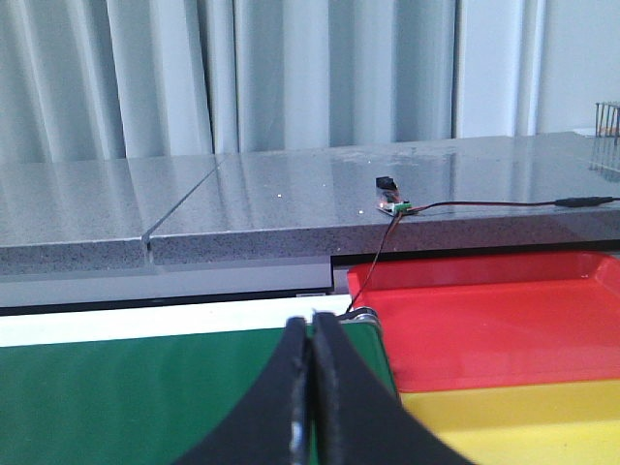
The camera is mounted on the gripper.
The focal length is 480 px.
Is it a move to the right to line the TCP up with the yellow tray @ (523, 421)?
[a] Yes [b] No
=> a
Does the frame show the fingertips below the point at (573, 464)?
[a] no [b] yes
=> a
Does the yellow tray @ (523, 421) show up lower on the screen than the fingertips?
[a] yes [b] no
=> a
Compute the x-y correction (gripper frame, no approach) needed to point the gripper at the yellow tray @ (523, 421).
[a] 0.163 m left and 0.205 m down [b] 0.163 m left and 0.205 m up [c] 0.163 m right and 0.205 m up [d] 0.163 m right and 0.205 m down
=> d
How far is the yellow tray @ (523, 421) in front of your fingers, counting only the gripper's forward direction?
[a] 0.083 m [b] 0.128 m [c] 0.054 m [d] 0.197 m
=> d
